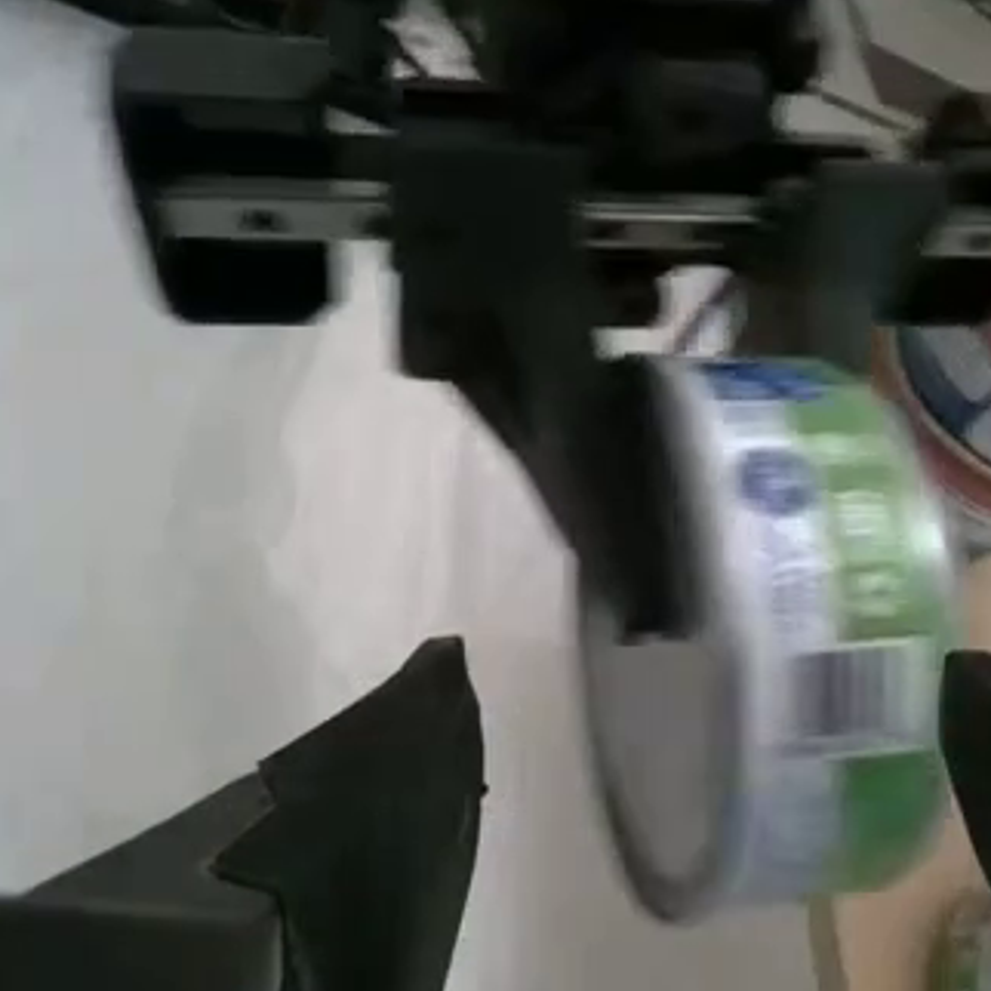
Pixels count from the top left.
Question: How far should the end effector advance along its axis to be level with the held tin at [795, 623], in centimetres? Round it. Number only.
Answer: 1

